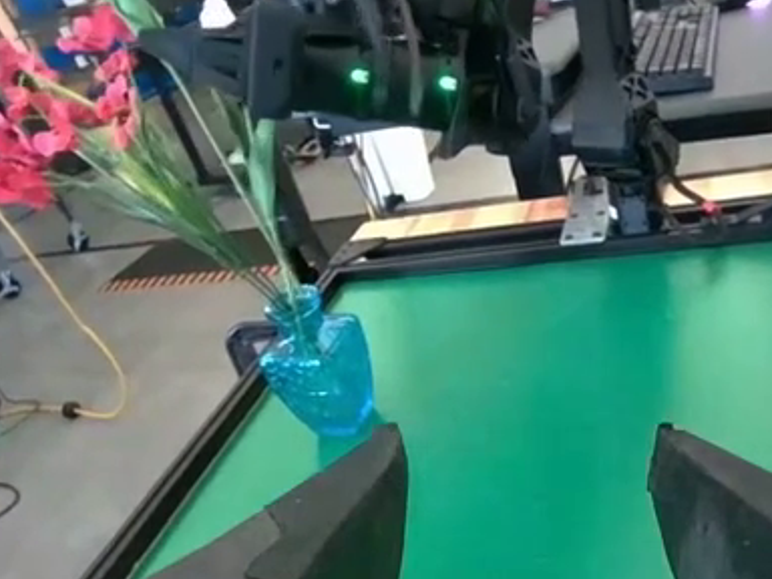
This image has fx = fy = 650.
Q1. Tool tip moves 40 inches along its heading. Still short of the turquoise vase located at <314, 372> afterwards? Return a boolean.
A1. False

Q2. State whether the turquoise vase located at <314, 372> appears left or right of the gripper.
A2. Left.

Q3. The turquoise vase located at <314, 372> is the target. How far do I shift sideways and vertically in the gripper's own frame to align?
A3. Left: 5.4 inches, down: 5.6 inches.

